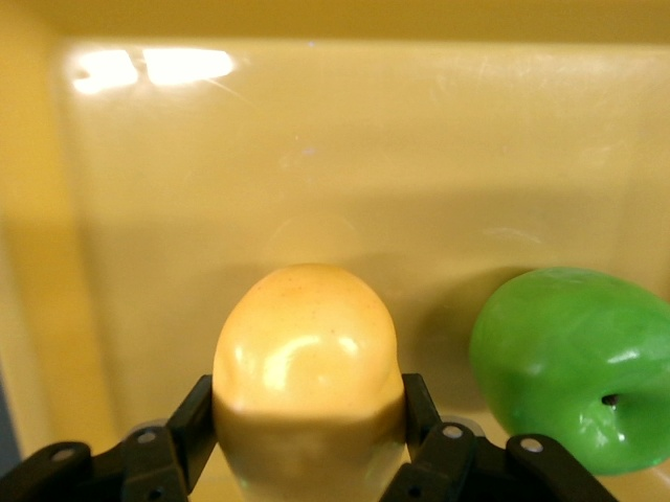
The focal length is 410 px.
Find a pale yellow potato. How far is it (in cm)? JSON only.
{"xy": [310, 420], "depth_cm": 12.1}
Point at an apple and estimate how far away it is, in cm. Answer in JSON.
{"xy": [571, 342], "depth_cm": 14.0}
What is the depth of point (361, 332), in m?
0.127
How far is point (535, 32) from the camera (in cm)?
16.6
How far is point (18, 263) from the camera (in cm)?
16.1
